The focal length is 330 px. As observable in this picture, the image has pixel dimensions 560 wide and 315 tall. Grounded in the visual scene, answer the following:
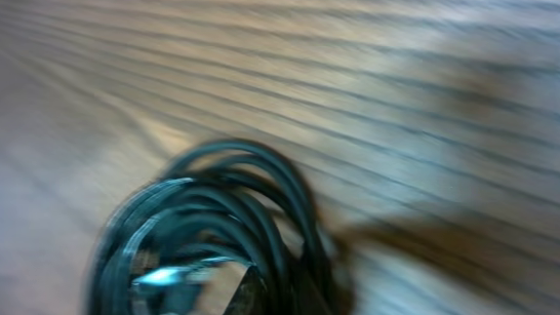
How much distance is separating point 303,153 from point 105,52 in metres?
0.121

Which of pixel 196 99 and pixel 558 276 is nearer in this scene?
pixel 558 276

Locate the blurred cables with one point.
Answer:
(204, 232)

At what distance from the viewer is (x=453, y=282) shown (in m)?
0.099

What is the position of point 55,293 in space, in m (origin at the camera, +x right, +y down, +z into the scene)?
(-0.145, 0.089, 0.216)

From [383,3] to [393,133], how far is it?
0.041 metres

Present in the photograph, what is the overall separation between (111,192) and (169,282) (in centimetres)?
6.5

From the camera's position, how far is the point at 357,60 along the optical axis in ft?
0.356

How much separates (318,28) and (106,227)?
0.152m

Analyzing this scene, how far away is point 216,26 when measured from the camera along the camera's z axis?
13.5cm

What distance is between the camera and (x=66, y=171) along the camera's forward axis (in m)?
0.197

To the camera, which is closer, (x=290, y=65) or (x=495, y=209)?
(x=495, y=209)

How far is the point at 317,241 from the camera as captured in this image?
0.118 meters

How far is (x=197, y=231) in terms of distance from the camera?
0.136m

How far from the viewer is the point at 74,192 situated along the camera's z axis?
19.5 centimetres

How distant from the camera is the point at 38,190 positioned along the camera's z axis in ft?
0.705

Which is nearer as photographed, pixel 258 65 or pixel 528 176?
pixel 528 176

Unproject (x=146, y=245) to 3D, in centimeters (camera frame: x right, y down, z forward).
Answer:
(-5.8, 3.8, 14.4)
